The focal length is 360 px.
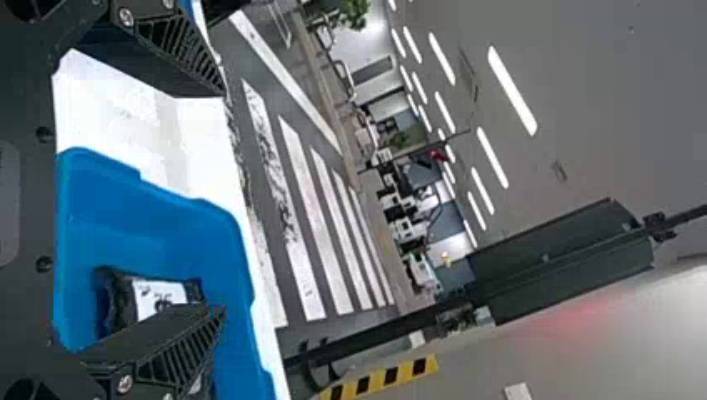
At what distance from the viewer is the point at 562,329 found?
2.08 metres

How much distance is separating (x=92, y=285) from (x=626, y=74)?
325.4 centimetres

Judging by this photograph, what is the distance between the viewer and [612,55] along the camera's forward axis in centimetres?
263.0

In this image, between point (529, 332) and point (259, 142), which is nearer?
point (529, 332)

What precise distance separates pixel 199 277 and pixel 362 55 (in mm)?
8445

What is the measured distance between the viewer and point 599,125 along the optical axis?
3116 millimetres

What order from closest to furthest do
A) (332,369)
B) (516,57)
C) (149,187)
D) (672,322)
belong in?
(149,187), (672,322), (332,369), (516,57)

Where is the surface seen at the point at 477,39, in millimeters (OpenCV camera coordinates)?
(1656, -2229, 5036)

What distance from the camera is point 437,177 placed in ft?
29.44

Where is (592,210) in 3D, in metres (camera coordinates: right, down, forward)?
(1.053, 0.056, 1.621)

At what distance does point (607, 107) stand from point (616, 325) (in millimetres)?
1806

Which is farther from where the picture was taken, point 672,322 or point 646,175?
point 646,175

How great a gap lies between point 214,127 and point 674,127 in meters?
2.86

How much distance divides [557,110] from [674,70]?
1.55 m

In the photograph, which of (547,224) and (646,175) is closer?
(547,224)

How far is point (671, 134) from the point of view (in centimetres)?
238.0

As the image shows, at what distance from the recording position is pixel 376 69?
8.20 meters

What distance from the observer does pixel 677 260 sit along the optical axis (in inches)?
104.13

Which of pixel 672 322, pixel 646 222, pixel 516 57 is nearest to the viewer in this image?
pixel 646 222

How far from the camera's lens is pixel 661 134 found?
97.12 inches

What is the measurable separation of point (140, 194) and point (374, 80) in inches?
340.46

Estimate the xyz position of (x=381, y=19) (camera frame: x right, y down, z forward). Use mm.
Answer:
(475, -3913, 7861)

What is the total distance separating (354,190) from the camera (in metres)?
7.07
